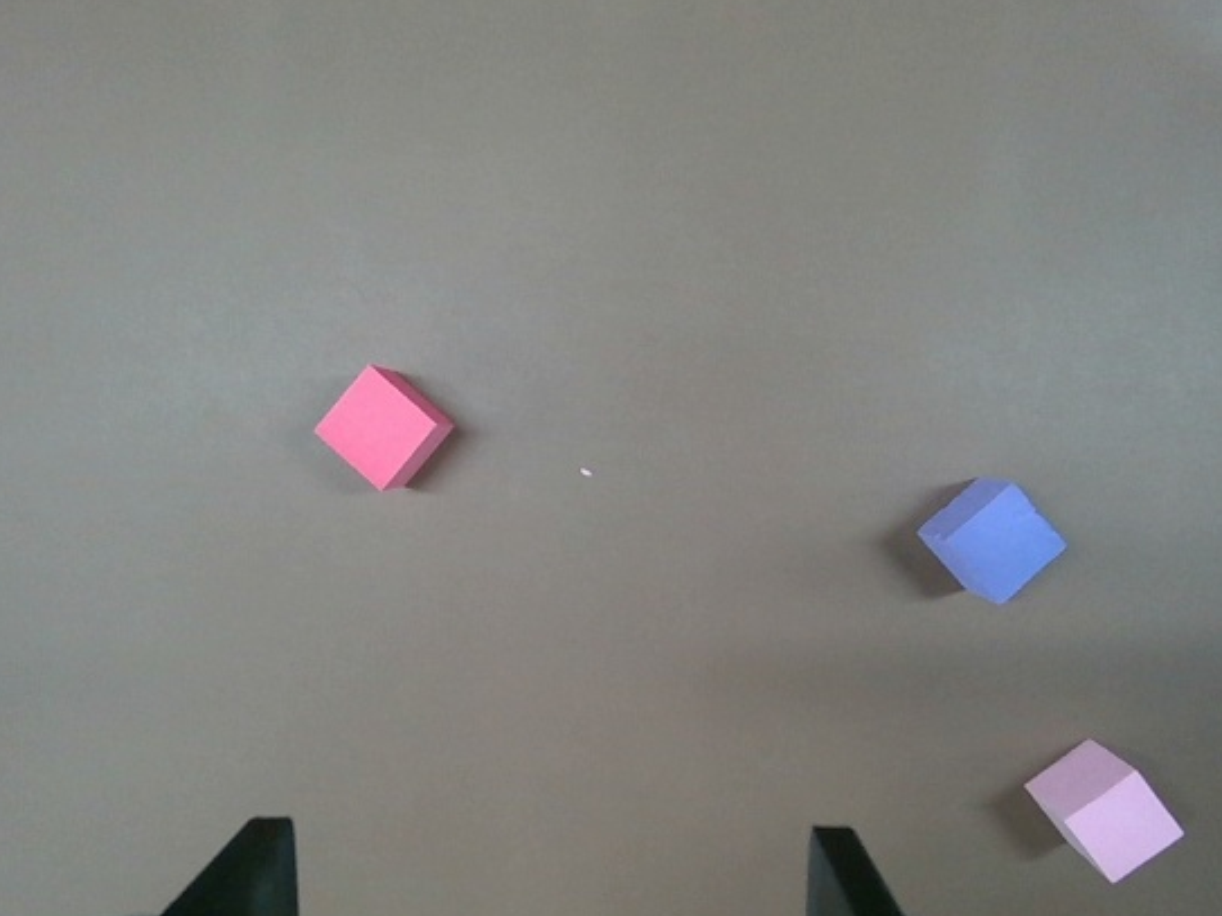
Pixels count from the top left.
### Were the photo reflected across its vertical midline, where would the light pink block at (1092,795) end up, left or right?
Left.

### Which half of the photo would you search to find the light pink block at (1092,795), left or right?
Right.

